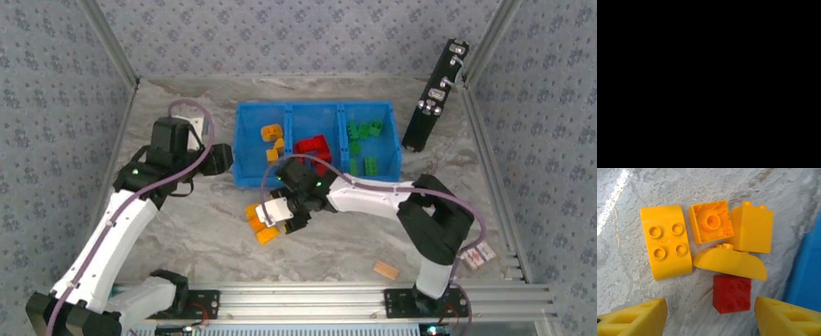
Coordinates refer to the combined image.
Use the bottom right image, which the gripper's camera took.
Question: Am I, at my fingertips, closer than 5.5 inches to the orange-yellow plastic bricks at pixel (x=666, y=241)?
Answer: yep

